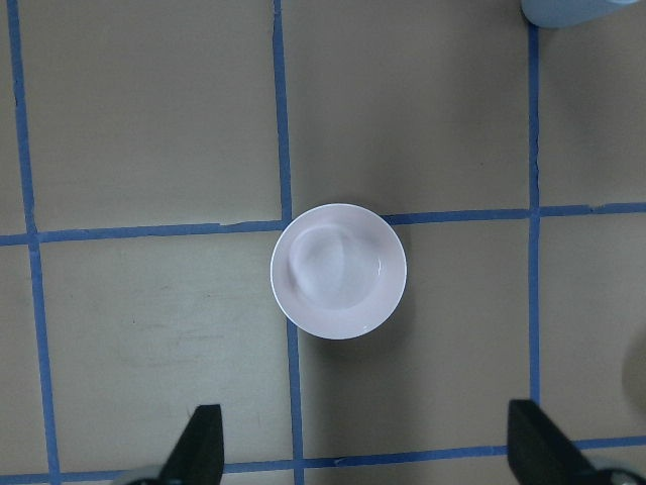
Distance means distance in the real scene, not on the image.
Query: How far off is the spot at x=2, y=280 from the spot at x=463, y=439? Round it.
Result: 48 cm
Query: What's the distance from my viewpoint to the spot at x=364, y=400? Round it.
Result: 47 cm
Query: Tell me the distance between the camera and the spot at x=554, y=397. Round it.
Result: 47 cm
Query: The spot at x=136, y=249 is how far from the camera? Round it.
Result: 45 cm
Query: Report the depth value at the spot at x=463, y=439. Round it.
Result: 47 cm
